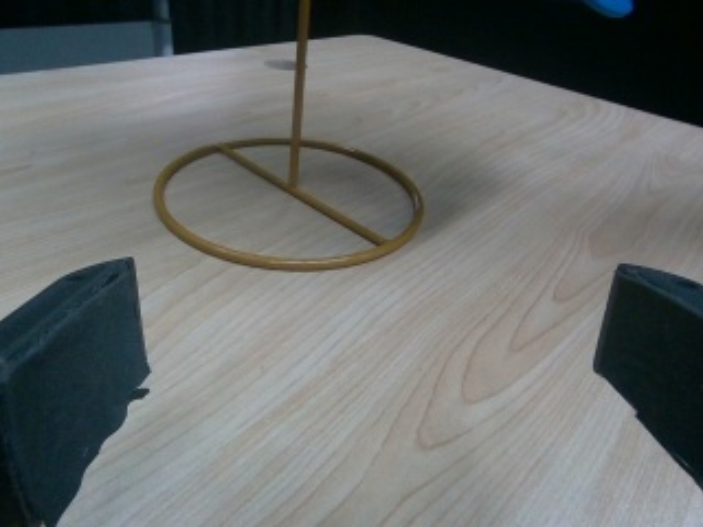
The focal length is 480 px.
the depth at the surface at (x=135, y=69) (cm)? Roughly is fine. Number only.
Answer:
46
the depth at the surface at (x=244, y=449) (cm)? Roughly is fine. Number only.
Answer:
15
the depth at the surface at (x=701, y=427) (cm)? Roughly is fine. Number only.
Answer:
7
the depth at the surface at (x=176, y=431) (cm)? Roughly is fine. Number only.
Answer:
15
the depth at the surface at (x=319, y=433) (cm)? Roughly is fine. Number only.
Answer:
16
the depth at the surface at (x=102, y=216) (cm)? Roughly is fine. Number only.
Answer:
24
